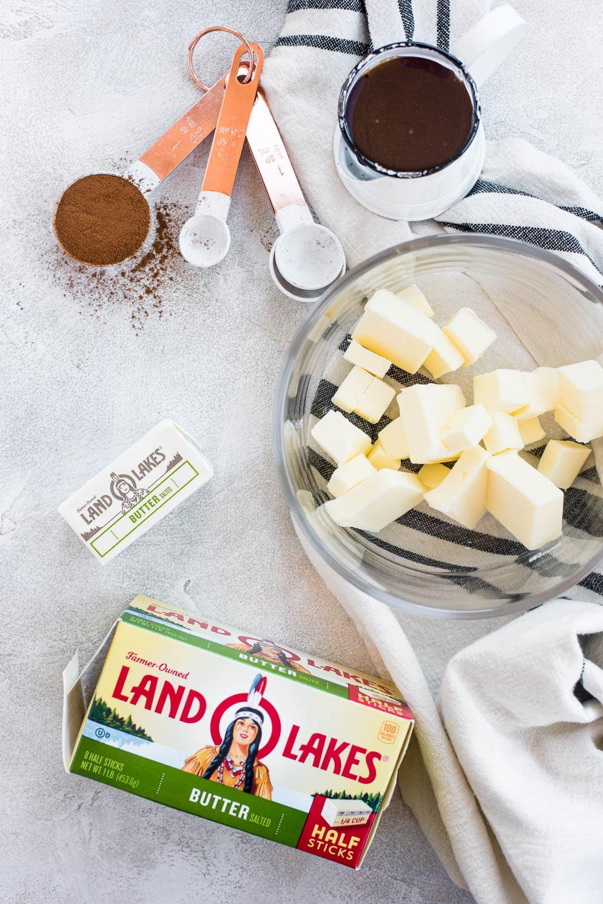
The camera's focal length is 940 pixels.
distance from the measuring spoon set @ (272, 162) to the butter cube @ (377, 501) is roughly 6.2 inches
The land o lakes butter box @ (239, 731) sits 14.1 inches from the camera.
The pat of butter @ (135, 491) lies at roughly 15.3 inches from the camera.
